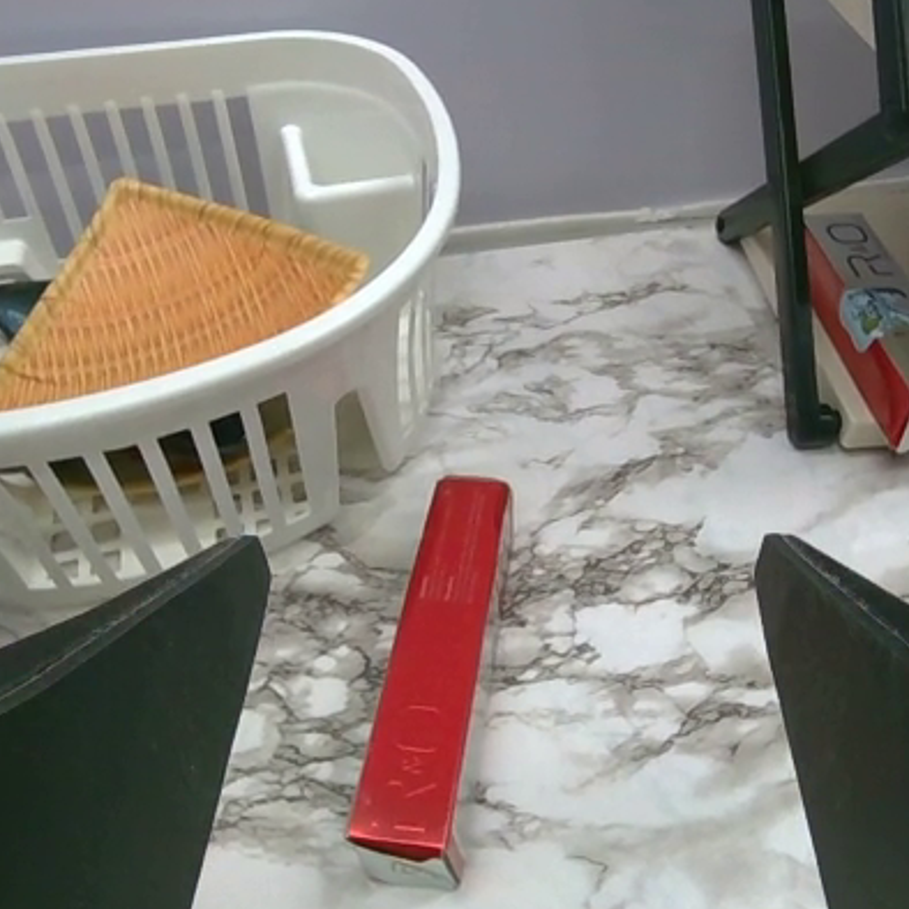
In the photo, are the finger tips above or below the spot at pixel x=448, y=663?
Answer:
above
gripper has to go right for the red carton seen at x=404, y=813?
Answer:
no
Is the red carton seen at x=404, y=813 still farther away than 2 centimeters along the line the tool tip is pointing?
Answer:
yes
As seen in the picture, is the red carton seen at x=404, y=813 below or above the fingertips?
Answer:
below
